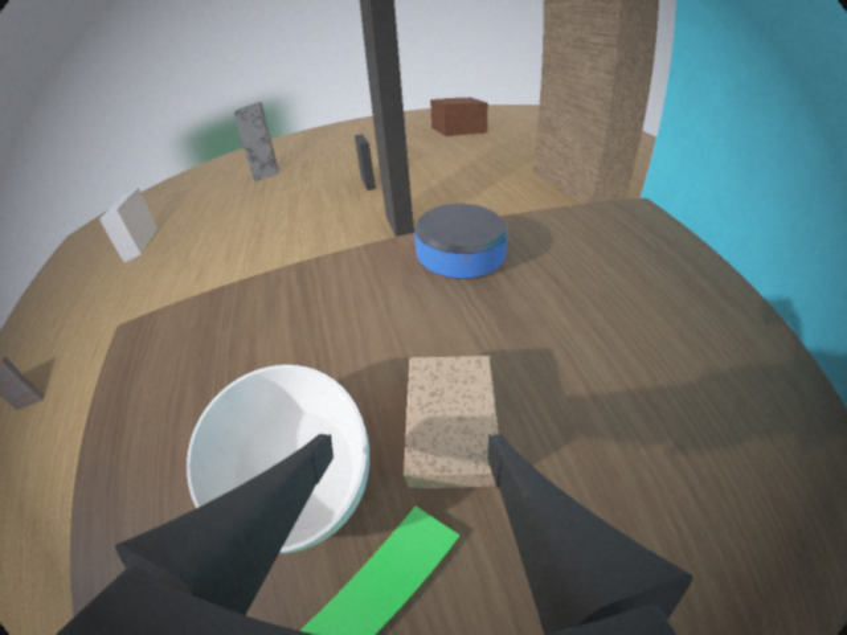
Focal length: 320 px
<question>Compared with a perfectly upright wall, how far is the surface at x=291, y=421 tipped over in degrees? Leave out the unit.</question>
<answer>90</answer>
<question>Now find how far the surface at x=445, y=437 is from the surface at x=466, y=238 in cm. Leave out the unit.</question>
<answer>17</answer>
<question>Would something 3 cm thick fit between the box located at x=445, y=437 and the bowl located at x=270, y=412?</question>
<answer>No.</answer>
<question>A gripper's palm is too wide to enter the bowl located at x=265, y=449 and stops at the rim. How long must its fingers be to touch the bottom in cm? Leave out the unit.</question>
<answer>3</answer>
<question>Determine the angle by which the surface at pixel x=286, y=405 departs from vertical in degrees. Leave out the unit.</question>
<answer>43</answer>
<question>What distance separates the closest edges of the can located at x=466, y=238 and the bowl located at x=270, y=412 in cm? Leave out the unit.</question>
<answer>14</answer>
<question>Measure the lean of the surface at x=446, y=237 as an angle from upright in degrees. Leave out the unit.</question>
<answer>89</answer>
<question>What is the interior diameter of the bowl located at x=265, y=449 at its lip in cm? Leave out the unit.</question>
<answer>10</answer>
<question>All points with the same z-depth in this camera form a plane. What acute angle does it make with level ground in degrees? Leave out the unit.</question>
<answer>43</answer>
